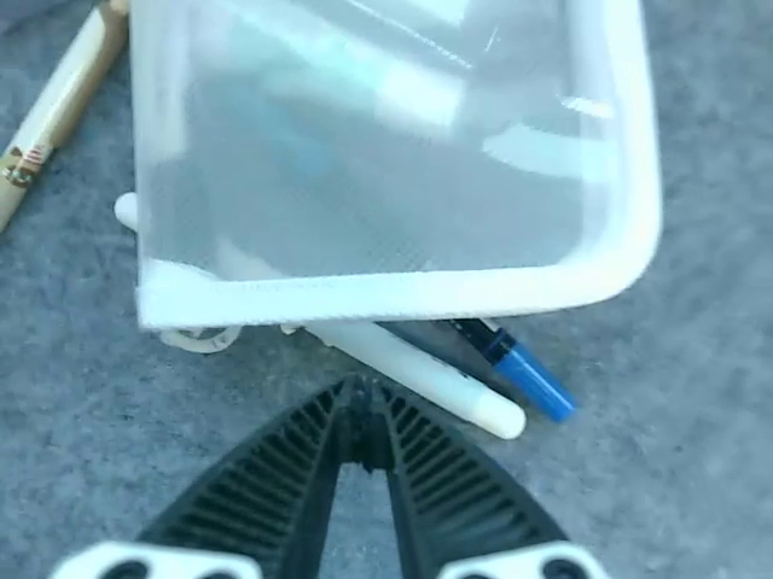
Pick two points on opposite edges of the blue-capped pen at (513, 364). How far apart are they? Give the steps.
Real size ≈ 1.1 cm
Edges: (501, 378), (527, 351)
Size in the image = √((527 − 501)² + (378 − 351)²) = 37 px
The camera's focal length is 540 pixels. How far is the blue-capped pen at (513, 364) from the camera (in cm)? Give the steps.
Depth = focal length × real size ÷ size in the image = 540 × 1.1 ÷ 37 = 16.1 cm
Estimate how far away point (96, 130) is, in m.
0.177
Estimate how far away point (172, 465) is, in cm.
17.6
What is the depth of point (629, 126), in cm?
12.8
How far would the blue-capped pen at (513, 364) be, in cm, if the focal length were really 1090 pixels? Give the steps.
Depth = focal length × real size ÷ size in the image = 1090 × 1.1 ÷ 37 = 32.4 cm
